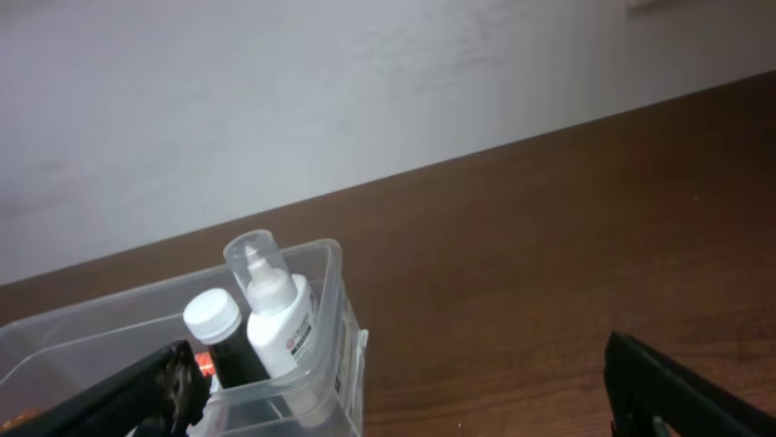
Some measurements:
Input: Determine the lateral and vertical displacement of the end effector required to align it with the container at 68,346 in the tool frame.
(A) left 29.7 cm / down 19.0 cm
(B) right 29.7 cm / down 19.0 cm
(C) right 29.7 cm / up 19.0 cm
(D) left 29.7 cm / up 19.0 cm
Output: (A) left 29.7 cm / down 19.0 cm
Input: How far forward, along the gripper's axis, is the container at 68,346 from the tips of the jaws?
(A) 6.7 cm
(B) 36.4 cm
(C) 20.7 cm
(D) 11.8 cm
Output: (C) 20.7 cm
